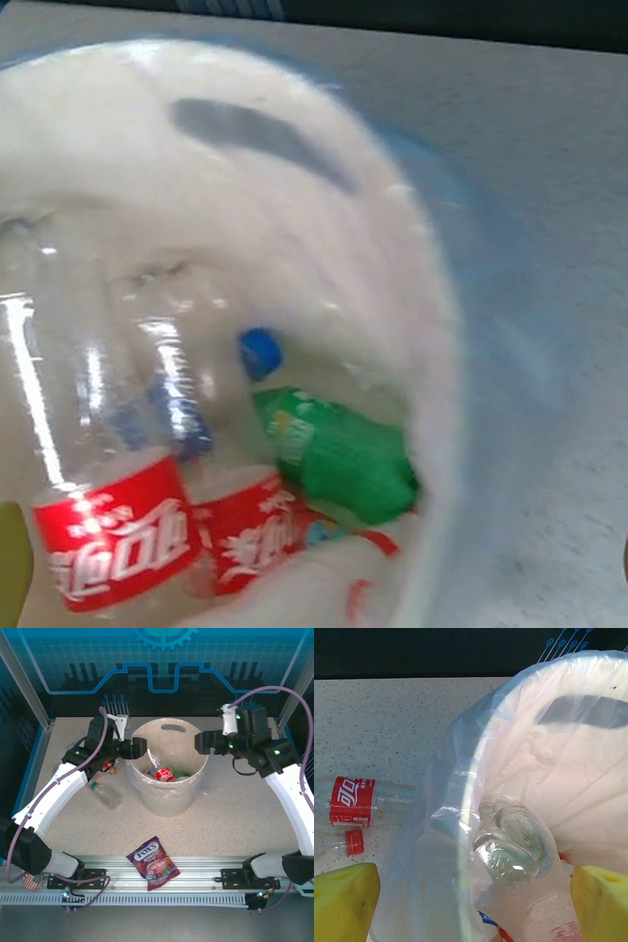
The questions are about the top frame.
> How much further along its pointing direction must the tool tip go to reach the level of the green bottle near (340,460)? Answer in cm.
24.5
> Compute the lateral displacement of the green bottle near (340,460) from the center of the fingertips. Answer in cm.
right 1.2
